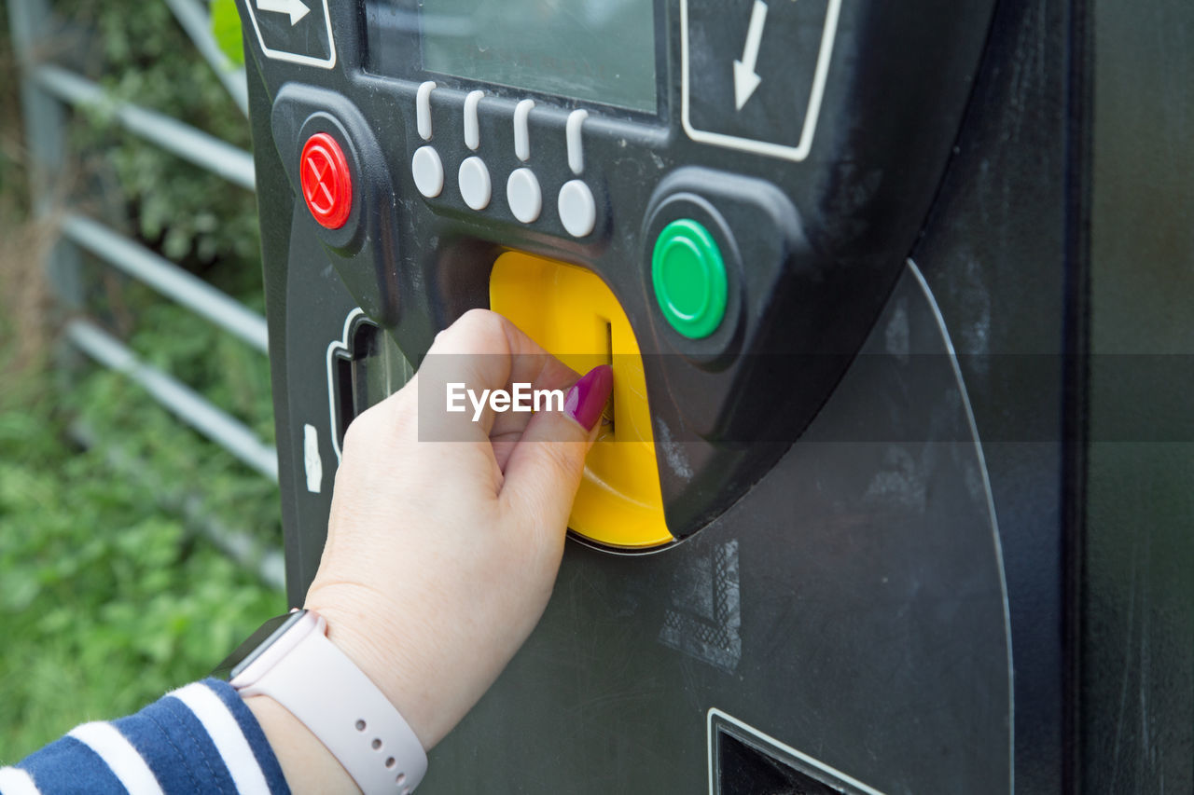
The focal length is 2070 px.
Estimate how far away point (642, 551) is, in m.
0.620
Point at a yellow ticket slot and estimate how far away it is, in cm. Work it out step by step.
Location: (585, 348)
Edge pixels: (540, 257), (649, 545)
Apparent size = sqrt((649 - 540)^2 + (545 - 257)^2) = 308 px
Actual size ≈ 9.5 cm
Distance from the camera = focal length * actual size / apparent size = 2070 * 9.5 / 308 = 63.8 cm
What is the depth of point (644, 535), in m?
0.623
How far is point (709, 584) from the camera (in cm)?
59.6
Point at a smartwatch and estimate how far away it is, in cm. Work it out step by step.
Location: (328, 701)
Edge pixels: (252, 634), (422, 779)
Apparent size = sqrt((422 - 252)^2 + (779 - 634)^2) = 223 px
Actual size ≈ 6.3 cm
Distance from the camera = focal length * actual size / apparent size = 2070 * 6.3 / 223 = 58.5 cm
